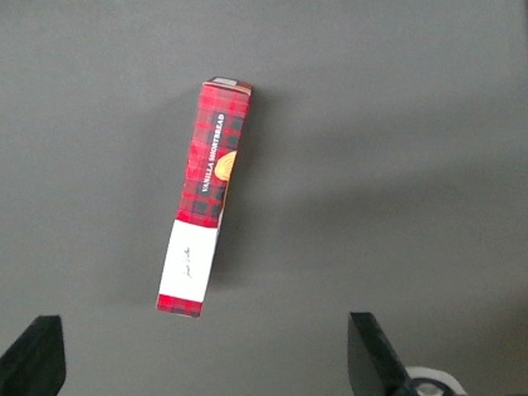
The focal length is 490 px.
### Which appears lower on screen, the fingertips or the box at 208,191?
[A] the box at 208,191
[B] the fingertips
B

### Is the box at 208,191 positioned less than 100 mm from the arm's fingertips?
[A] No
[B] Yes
A

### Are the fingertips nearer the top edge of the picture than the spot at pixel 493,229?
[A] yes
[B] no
B

